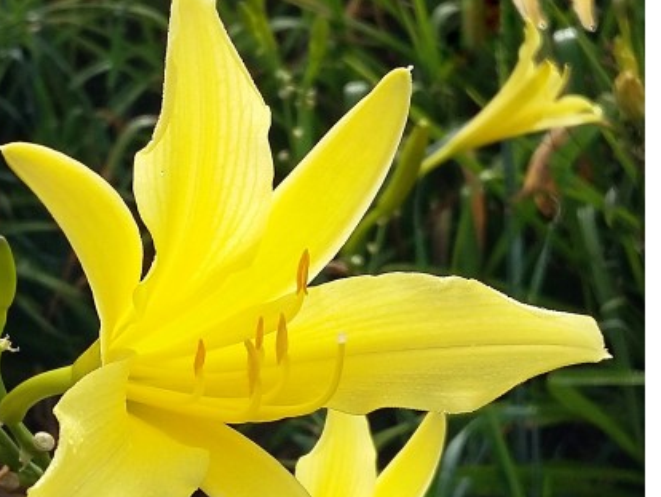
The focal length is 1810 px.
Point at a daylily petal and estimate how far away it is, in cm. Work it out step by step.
Location: (423, 344)
Edges: (213, 360), (599, 334)
Apparent size = √((599 - 213)² + (360 - 334)²) = 387 px
Actual size ≈ 7.4 cm
Depth = focal length · actual size / apparent size = 1810 · 7.4 / 387 = 34.6 cm
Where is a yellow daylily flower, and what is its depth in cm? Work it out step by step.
Location: (521, 106)
Edges: (420, 166), (569, 75)
Apparent size = √((569 - 420)² + (166 - 75)²) = 175 px
Actual size ≈ 5.7 cm
Depth = focal length · actual size / apparent size = 1810 · 5.7 / 175 = 59.0 cm
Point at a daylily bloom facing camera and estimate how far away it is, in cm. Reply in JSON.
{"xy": [248, 317], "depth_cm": 34.0}
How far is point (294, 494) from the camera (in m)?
0.34
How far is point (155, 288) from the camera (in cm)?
34.1
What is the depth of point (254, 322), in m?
0.34
